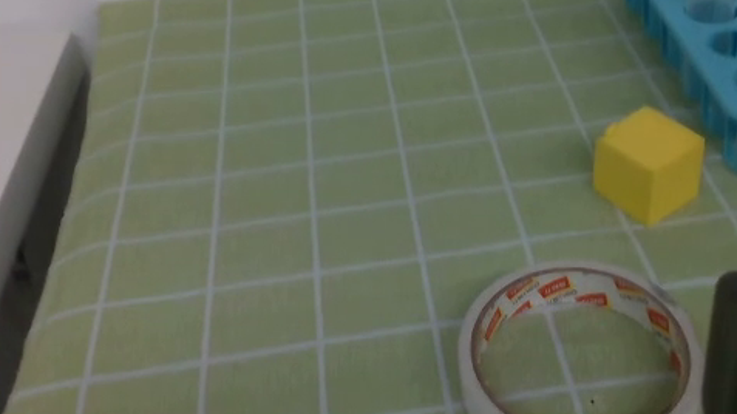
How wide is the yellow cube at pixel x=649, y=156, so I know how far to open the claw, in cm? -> approx. 5.4cm
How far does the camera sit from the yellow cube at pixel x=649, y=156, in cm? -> approx. 43.3cm
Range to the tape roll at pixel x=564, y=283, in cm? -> approx. 40.5cm
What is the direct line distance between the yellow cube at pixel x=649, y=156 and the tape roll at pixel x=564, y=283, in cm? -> approx. 7.4cm
